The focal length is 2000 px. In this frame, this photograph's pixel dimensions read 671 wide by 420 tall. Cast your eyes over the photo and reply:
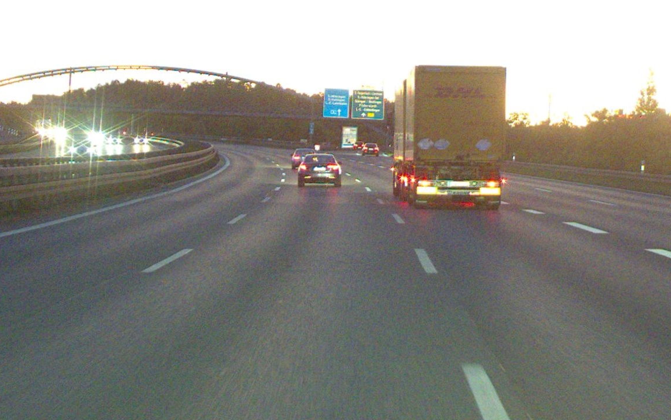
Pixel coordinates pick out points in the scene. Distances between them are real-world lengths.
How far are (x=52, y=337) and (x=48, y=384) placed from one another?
10.8 feet

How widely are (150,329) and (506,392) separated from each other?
213 inches

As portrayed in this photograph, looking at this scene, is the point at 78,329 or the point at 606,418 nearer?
the point at 606,418

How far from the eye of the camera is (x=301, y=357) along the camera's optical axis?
15198 millimetres

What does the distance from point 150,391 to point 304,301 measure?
809 centimetres

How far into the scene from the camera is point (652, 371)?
46.8 feet

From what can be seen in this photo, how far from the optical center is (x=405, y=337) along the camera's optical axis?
16.9 metres

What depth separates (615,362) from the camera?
48.8 ft

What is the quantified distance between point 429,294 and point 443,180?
32.6m

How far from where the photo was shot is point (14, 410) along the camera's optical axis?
39.5 ft

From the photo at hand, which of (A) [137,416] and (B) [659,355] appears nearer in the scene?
(A) [137,416]

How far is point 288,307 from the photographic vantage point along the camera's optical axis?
2014cm

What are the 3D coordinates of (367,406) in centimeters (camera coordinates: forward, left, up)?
(1232, -20, -120)

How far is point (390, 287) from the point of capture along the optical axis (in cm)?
2327

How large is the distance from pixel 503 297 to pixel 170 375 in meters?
7.99

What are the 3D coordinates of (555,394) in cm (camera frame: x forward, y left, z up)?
(1281, -141, -117)

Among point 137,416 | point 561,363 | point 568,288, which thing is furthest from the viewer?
point 568,288

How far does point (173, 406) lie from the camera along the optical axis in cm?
1234

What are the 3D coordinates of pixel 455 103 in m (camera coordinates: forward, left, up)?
(54.17, -3.26, 2.88)

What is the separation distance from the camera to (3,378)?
45.0 ft

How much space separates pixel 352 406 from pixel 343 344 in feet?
13.5

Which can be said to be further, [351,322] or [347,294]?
[347,294]

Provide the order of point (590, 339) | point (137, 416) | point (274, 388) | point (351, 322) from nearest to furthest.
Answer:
point (137, 416), point (274, 388), point (590, 339), point (351, 322)
